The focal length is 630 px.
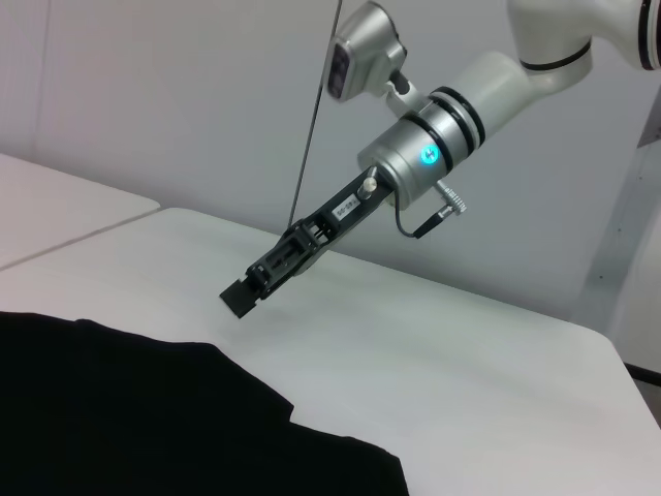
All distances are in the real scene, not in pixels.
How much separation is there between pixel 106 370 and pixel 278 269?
13.2 cm

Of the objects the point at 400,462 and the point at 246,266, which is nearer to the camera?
the point at 400,462

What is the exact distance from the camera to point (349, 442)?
0.398 metres

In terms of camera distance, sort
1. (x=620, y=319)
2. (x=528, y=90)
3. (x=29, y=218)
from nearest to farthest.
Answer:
(x=528, y=90), (x=29, y=218), (x=620, y=319)

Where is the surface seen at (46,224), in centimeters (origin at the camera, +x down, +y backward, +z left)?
(-2.8, -66.9, 29.2)

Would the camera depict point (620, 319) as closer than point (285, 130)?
No

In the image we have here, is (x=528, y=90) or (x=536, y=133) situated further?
(x=536, y=133)

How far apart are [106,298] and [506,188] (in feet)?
1.625

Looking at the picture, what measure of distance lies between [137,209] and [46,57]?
0.263 metres

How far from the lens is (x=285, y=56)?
80.2cm

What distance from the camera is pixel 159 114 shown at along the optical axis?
85.3 centimetres

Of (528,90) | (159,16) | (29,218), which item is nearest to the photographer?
(528,90)

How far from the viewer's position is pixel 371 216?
82.8 cm

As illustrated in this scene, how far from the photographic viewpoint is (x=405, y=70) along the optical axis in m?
0.777

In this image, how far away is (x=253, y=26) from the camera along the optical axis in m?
0.800

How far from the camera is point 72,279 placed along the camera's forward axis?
0.557 metres

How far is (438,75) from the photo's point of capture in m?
0.772

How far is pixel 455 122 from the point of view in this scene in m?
0.467

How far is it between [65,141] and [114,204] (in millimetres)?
168

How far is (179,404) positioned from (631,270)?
1957 millimetres

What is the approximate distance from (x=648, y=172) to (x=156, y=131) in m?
1.631

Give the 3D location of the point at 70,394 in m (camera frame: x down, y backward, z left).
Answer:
(0.086, -0.383, 0.152)

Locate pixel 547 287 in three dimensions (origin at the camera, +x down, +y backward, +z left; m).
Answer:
(0.046, -0.802, -0.284)
